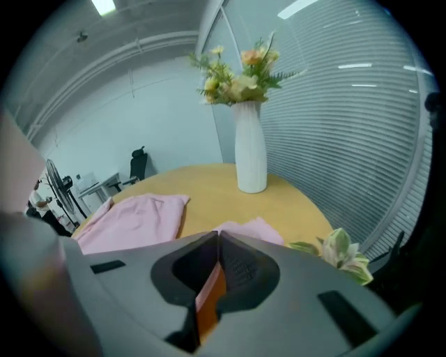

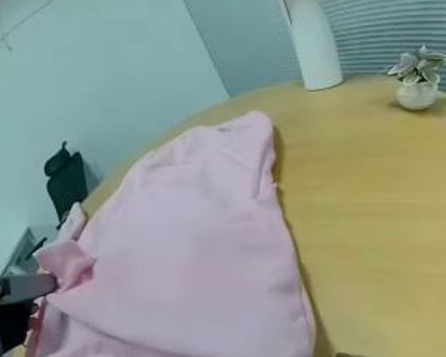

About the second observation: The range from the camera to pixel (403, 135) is 0.21 m.
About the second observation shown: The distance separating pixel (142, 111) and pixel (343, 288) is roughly 2.24 m.
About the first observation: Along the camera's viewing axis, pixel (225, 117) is 1.36 m out.
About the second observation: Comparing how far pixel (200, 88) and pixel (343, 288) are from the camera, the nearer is pixel (343, 288).
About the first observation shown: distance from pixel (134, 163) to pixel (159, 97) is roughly 1.27 m
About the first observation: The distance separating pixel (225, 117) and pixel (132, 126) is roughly 1.70 m.
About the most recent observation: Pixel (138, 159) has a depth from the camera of 0.73 m.
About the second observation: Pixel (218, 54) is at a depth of 1.90 m.
